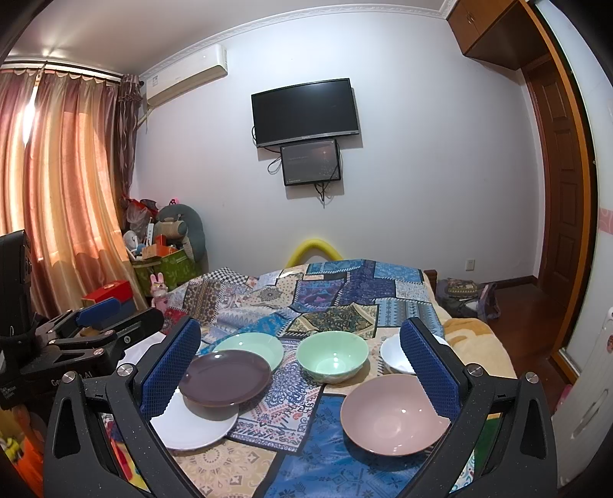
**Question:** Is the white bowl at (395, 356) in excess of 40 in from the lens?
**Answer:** no

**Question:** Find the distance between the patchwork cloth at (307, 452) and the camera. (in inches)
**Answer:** 9.9 in

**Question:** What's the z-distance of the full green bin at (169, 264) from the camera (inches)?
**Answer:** 60.9 in

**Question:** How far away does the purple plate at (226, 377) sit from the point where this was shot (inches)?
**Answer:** 17.1 in

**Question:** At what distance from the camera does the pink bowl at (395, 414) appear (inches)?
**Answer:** 11.4 in

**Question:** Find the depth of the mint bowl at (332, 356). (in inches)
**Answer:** 19.1 in

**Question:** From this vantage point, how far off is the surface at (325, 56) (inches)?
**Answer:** 52.2 in

